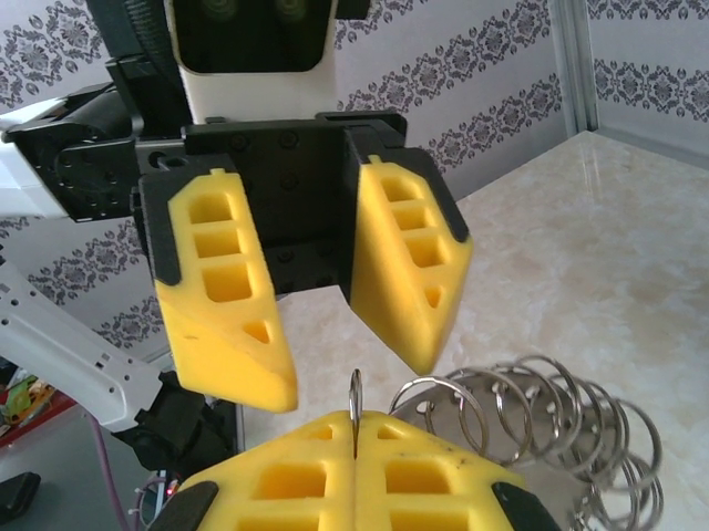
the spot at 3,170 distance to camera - 0.234 m
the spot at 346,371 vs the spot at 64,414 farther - The spot at 64,414
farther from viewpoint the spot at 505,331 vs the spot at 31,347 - The spot at 505,331
